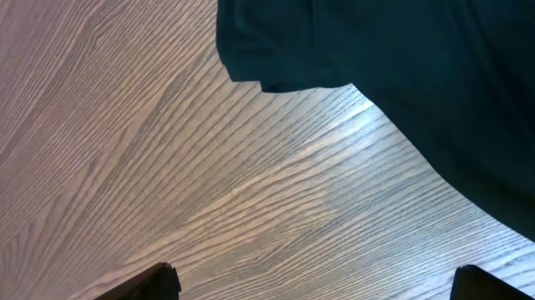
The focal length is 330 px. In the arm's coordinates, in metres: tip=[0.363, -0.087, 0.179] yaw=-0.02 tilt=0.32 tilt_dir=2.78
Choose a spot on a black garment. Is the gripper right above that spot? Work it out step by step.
Black garment: pixel (494, 63)
Spot straight below the gripper: (384, 133)
Offset right in the image ≈ 0.069 m
Offset up in the image ≈ 0.056 m
Image right, in the arm's axes = (cos(yaw), sin(yaw)) = (cos(-0.02), sin(-0.02)) = (1.000, -0.020)
Image up, in the arm's axes = (-sin(yaw), cos(yaw)) = (0.020, 1.000)
Move = offset right × image right + offset up × image up = 0.069 × (1.000, -0.020) + 0.056 × (0.020, 1.000) = (0.070, 0.055) m
Target = tip + move = (0.363, -0.087) + (0.070, 0.055) = (0.433, -0.032) m
Distance to move = √(0.070² + 0.055²) = 0.089 m
Lined up (within 0.02 m)? 0.089 ≥ 0.02, so no
